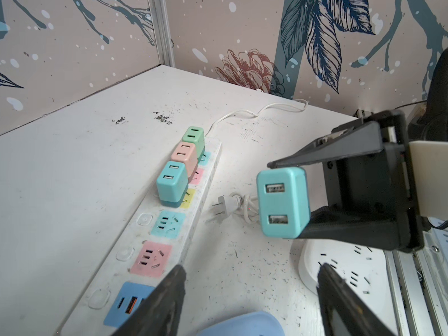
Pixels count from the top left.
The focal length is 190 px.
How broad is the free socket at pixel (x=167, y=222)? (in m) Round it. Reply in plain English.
0.03 m
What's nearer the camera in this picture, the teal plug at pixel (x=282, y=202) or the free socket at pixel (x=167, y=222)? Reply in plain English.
That would be the teal plug.
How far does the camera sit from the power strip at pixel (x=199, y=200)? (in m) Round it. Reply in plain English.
Looks like 0.28 m.
